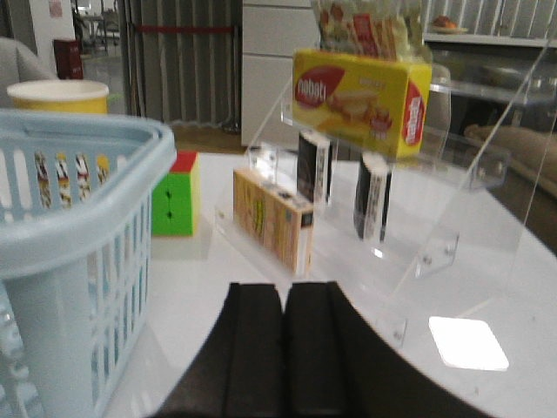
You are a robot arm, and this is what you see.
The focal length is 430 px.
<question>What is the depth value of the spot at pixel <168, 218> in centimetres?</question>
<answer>Close to 57.1 cm.</answer>
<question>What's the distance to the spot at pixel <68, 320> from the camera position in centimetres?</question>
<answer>It's roughly 24.7 cm from the lens.</answer>
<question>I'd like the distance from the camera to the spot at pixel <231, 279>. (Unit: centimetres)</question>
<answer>The depth is 50.2 cm.</answer>
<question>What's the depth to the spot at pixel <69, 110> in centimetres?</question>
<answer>It's about 52.0 cm away.</answer>
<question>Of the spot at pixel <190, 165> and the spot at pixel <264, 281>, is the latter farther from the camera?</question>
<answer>no</answer>
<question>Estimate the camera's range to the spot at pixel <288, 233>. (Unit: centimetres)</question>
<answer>Looks like 49.3 cm.</answer>
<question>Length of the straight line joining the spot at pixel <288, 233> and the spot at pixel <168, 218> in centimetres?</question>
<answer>Close to 17.7 cm.</answer>
